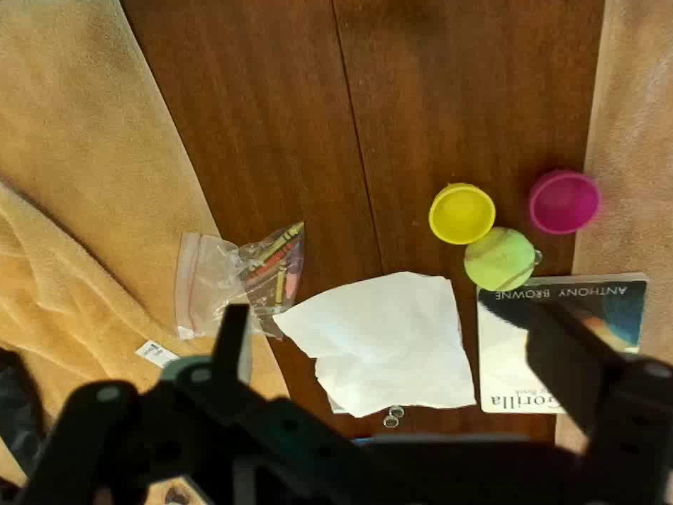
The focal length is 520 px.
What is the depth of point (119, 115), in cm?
51.8
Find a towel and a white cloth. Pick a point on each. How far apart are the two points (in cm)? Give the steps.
Towel: at (22, 201), depth: about 56.8 cm
White cloth: at (378, 330), depth: about 59.1 cm
Gap across the image: about 41.8 cm
Depth gap = 59.1 - 56.8 = 2.3 cm
Straight-line distance = sqrt(gap across the image^2 + depth gap^2) = sqrt(41.8^2 + 2.3^2) = 41.9 cm
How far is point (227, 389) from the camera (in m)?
0.11
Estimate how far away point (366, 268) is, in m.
0.56
